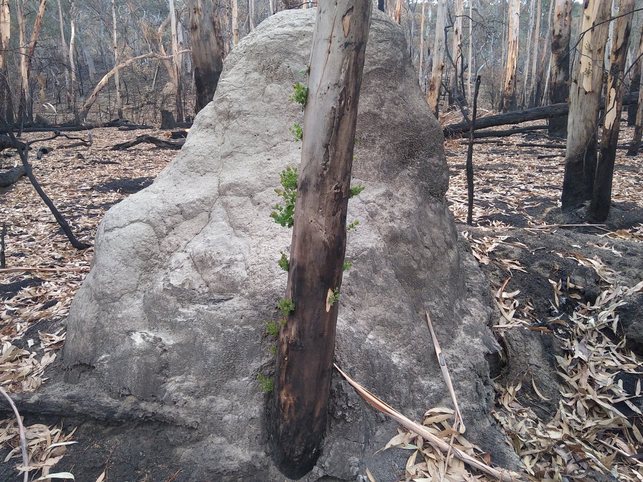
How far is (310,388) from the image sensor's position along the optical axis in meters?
2.28

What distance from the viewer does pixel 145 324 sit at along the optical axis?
2.77 m

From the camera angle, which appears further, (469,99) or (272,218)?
(469,99)

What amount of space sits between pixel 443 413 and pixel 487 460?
319mm

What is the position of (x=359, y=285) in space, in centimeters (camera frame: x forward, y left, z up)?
(285, -23, -26)

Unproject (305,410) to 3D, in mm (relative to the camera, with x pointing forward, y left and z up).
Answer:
(2304, 77, -815)

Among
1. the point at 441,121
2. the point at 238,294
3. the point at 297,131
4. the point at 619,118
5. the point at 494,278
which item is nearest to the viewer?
the point at 297,131

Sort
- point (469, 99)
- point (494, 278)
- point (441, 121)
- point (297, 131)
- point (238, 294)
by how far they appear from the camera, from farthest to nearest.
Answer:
point (469, 99) → point (441, 121) → point (494, 278) → point (238, 294) → point (297, 131)

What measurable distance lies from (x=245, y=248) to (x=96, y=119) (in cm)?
1942

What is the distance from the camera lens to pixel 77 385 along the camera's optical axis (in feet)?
9.10

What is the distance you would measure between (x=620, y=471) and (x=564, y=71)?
9590 millimetres

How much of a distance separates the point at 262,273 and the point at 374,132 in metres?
1.18

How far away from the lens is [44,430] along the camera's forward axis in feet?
8.59

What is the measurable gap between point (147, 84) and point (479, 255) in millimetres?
28339

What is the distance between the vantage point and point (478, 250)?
4.23 m

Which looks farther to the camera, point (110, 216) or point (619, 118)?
point (619, 118)

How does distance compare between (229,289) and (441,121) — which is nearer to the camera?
(229,289)

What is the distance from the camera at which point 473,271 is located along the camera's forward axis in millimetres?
3628

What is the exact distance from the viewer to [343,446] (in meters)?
2.48

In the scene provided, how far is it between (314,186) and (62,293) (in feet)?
10.5

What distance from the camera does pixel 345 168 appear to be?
2060 millimetres

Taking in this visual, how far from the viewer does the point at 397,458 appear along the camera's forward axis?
8.20 ft

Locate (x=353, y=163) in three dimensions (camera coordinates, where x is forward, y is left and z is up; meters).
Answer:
(3.16, -0.21, 0.51)
